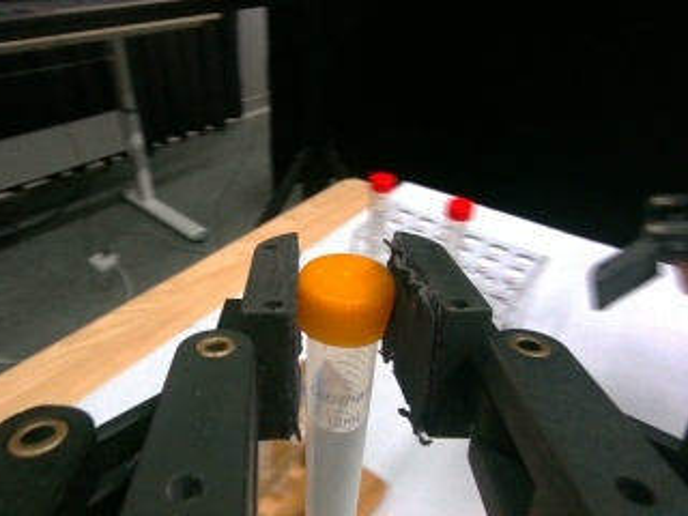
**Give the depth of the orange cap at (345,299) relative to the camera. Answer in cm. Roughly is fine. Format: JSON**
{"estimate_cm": 9}

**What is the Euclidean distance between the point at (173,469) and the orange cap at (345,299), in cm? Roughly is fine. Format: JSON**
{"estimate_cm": 5}

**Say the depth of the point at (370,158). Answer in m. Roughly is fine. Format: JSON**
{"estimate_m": 1.50}

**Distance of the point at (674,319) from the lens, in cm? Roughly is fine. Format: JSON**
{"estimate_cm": 47}

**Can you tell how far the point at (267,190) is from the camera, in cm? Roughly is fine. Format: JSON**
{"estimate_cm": 201}

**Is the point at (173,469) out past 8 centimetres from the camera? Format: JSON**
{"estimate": false}

